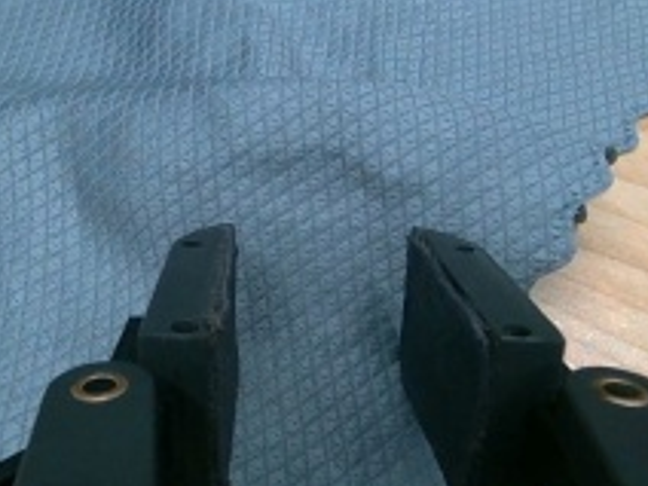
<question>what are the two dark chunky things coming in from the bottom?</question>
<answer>Gripper fingers</answer>
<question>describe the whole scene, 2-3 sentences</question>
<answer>A textured blue cloth with a diamond pattern fills most of the view, slightly wrinkled and with a scalloped edge on the right. Some of the light wood surface it lies on shows at the right. Two dark gripper fingers reach in from the bottom of the frame.</answer>
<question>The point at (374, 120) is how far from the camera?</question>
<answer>125mm.</answer>
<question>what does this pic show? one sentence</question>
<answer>A robot gripper's open dark fingers in front of a patterned fabric spread over a light wood surface.</answer>
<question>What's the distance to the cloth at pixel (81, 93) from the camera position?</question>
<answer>The cloth at pixel (81, 93) sits about 123mm away.</answer>
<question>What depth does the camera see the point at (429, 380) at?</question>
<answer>Close to 86mm.</answer>
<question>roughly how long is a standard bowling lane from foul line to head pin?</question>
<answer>About 60 feet (18.3 m)</answer>
